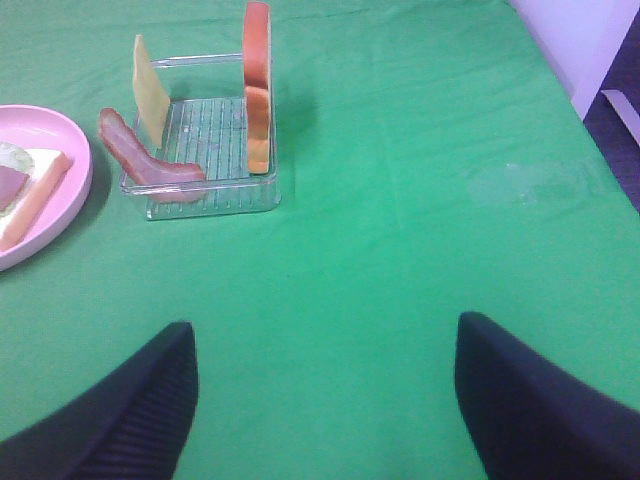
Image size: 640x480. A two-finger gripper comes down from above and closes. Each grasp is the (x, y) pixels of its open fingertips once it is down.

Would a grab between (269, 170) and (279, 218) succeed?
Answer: No

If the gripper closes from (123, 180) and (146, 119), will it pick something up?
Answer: No

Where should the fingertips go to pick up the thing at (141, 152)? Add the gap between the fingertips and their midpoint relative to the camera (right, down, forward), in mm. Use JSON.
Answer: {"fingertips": [[200, 228], [203, 178]], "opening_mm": 59, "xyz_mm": [-106, -18, 449]}

